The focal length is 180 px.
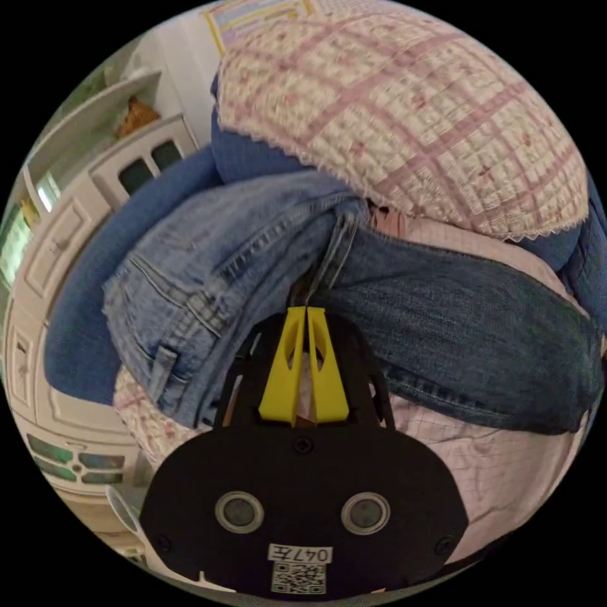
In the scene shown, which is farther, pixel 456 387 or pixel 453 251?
pixel 453 251

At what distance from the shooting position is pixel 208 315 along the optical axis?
0.656ft

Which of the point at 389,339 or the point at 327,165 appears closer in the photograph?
the point at 389,339

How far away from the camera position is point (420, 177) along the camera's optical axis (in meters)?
0.33

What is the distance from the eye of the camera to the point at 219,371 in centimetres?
25.1

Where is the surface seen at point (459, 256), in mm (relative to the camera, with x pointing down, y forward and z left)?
(-142, 357, -410)

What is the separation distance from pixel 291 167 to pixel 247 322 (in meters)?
0.48

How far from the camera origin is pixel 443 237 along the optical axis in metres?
0.39

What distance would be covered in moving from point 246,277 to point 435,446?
41.1 centimetres

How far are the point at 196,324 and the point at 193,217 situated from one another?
1.146 ft

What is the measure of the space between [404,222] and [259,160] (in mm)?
494

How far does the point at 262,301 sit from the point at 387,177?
45.6 cm

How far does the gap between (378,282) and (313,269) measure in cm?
13.8

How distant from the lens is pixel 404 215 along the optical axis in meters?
0.45

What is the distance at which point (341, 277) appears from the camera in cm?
36.1

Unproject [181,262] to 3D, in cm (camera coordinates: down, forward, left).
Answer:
(-6.6, 20.8, 17.4)

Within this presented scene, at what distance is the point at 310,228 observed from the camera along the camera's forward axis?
320mm

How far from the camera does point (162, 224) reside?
1.227 ft

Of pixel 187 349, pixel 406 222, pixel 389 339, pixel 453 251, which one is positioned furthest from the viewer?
pixel 406 222

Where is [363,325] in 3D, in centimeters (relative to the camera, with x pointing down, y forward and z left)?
(3.0, 32.0, -10.6)

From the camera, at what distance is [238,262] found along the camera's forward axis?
21.8cm

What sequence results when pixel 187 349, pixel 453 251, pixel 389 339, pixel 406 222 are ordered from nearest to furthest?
pixel 187 349 < pixel 389 339 < pixel 453 251 < pixel 406 222

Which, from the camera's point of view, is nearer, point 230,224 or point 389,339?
point 230,224
